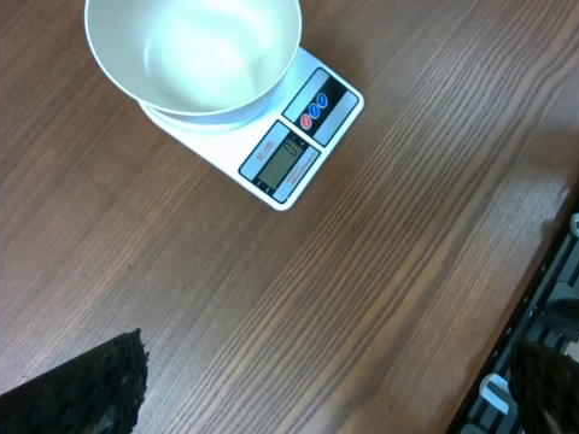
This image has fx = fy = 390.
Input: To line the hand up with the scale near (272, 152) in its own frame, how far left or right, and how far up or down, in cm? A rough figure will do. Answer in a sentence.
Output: In the gripper's frame, pointing the fingers straight at the scale near (272, 152) calls for a shift of 6 centimeters left and 4 centimeters down.
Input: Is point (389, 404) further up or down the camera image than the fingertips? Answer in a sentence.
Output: Point (389, 404) is further down in the camera image.
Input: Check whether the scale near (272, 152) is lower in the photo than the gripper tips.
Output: No.
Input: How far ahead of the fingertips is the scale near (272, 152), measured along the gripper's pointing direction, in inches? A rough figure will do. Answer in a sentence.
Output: The fingertips would come level with the scale near (272, 152) after a forward move of 12 inches.
